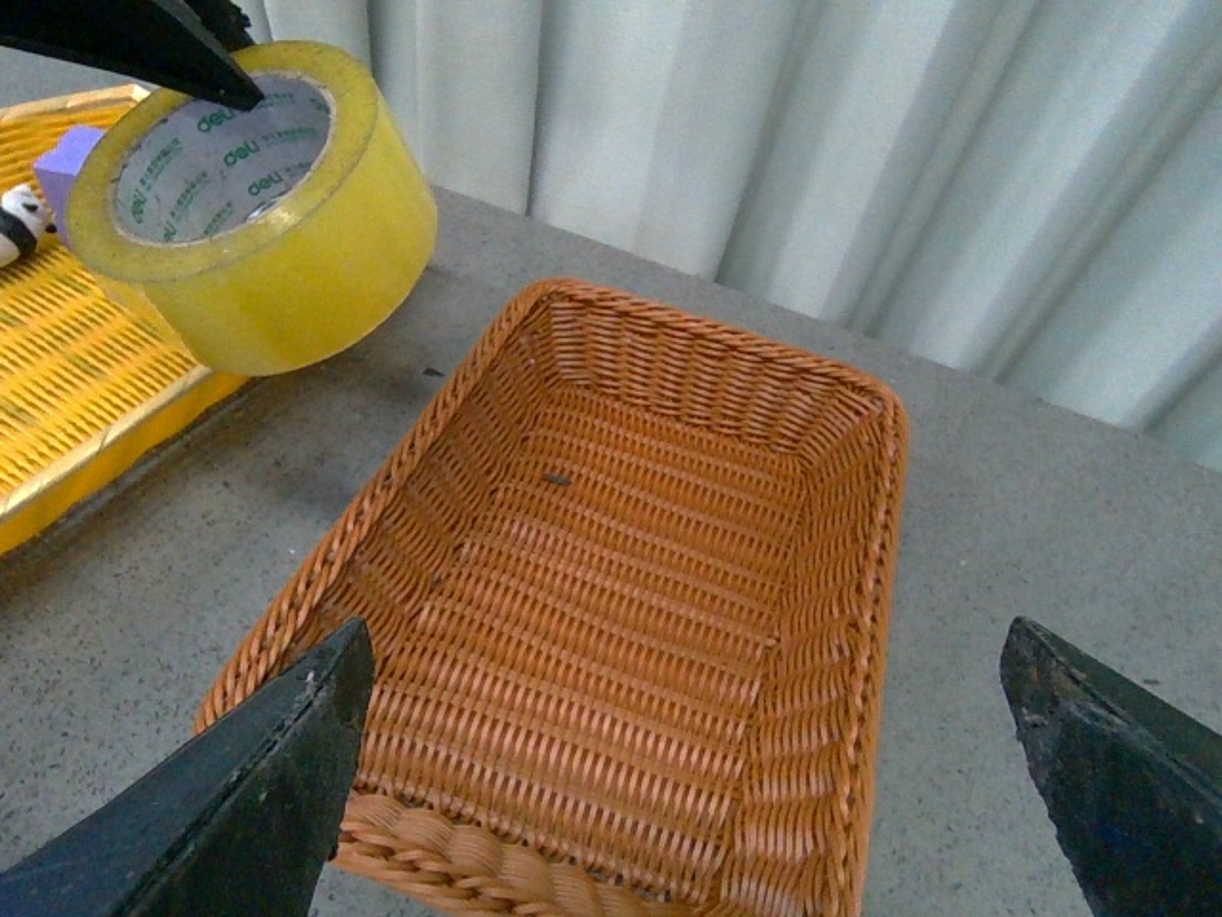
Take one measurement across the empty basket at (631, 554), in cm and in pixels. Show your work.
True size ~ 25.2 cm
Opposite edges: (293, 577), (886, 634)
Size in the image = sqrt((886 - 293)**2 + (634 - 577)**2) = 596 px
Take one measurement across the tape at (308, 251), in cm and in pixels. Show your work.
True size ~ 10.4 cm
Opposite edges: (104, 289), (405, 145)
Size in the image = sqrt((405 - 104)**2 + (289 - 145)**2) = 334 px
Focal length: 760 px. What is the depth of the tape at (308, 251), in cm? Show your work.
Distance = focal length * true size / size in the image = 760 * 10.4 / 334 = 23.7 cm
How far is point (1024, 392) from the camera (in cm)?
64.5
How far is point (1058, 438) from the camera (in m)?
0.567
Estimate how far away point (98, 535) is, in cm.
37.7
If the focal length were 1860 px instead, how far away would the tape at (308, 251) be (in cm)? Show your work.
Distance = focal length * true size / size in the image = 1860 * 10.4 / 334 = 57.9 cm
